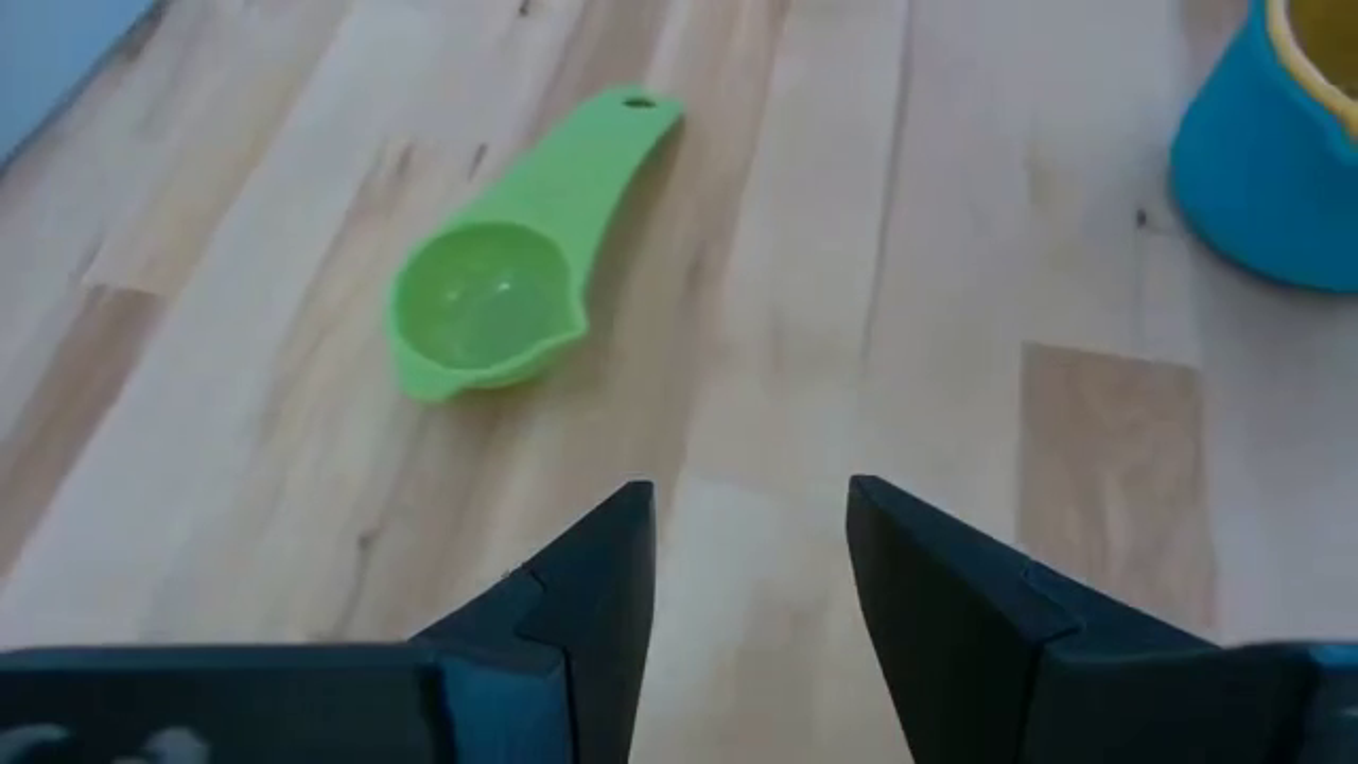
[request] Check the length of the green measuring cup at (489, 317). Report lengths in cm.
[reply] 9.2 centimeters.
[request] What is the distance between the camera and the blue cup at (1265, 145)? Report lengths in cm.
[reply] 17.0 centimeters.
